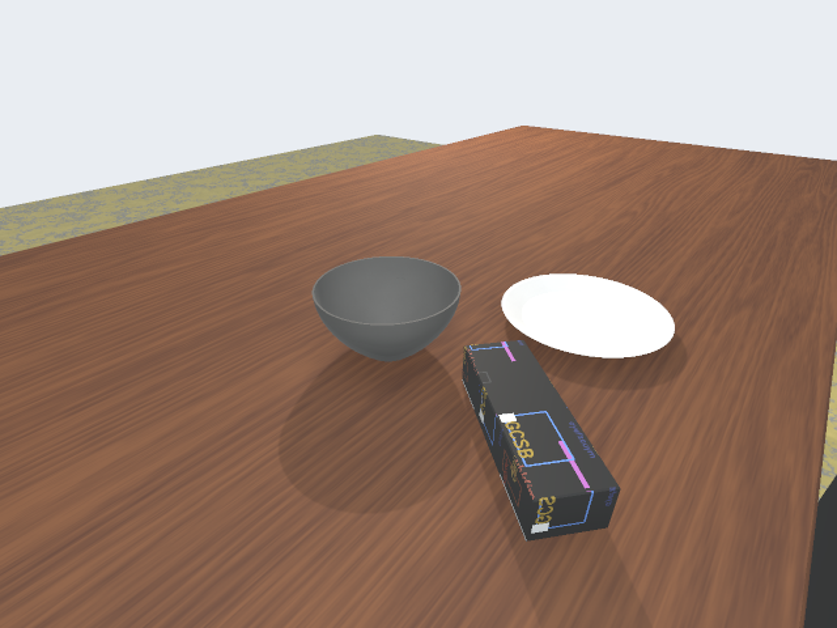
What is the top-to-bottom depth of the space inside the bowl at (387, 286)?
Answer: approx. 51 mm
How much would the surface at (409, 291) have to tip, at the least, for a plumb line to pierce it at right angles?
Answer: approx. 58 degrees
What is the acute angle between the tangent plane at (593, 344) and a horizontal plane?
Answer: approx. 0 degrees
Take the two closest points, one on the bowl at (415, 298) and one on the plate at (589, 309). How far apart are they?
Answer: approx. 55 mm
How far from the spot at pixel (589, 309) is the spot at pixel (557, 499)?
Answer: approx. 239 mm
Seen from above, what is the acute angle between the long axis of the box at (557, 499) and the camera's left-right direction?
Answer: approx. 80 degrees
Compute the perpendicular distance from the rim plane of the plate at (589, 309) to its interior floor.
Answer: approx. 10 mm
